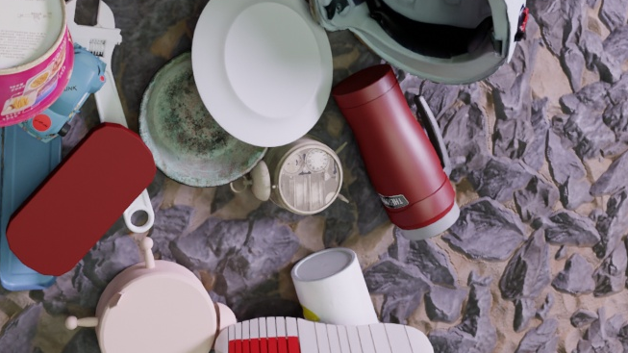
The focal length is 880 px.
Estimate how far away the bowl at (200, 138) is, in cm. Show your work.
Edges: (155, 73), (240, 177)
Actual size parallel to the image plane ≈ 15.0 cm
Size in pixels = √((240 − 155)² + (177 − 73)²) = 134 px
Depth = focal length × actual size ÷ size in pixels = 880 × 15.0 ÷ 134 = 98.5 cm
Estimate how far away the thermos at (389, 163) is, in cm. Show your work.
Edges: (366, 67), (439, 233)
Actual size parallel to the image plane ≈ 21.5 cm
Size in pixels = √((439 − 366)² + (233 − 67)²) = 181 px
Depth = focal length × actual size ÷ size in pixels = 880 × 21.5 ÷ 181 = 104.5 cm
